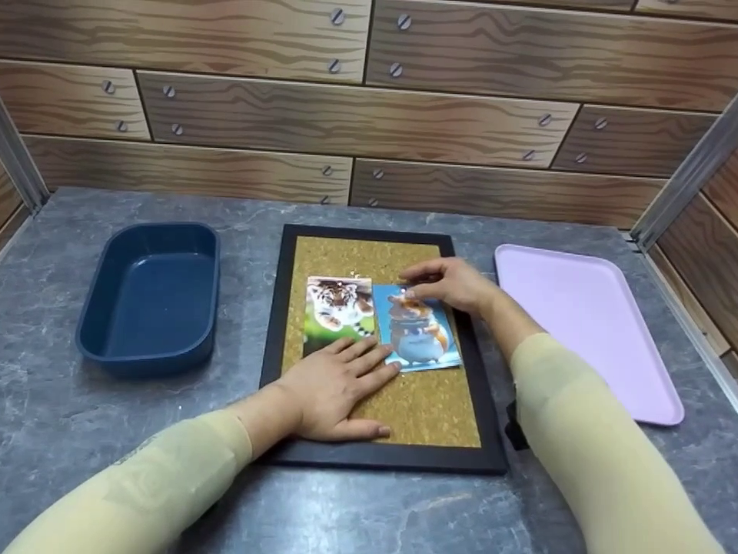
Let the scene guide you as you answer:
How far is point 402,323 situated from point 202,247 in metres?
0.350

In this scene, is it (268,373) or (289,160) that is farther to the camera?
(289,160)

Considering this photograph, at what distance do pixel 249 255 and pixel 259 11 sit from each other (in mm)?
364

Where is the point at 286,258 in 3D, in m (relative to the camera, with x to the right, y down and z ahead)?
(-0.137, -0.029, 0.676)

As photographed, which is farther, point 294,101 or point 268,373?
point 294,101

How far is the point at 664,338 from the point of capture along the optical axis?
2.296 ft

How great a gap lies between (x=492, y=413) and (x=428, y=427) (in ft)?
0.286

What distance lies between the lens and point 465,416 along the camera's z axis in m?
0.544

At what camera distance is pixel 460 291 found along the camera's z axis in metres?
0.590

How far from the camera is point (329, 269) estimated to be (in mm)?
681

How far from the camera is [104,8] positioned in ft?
1.789

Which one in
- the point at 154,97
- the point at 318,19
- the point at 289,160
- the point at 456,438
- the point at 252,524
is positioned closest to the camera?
the point at 252,524

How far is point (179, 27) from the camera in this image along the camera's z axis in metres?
0.570

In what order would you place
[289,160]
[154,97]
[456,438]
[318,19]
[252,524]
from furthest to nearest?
[289,160], [154,97], [318,19], [456,438], [252,524]

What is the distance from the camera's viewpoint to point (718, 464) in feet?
1.875

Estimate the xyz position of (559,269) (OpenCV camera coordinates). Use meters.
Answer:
(0.322, -0.013, 0.745)

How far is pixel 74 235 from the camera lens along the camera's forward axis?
67.3 cm

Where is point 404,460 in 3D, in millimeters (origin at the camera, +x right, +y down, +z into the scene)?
(41, 217, 504)

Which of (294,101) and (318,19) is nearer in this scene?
(318,19)

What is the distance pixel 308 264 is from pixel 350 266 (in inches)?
2.78

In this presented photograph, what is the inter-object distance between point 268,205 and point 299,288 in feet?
0.747

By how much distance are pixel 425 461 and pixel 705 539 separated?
0.251 metres

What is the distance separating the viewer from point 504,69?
0.651m
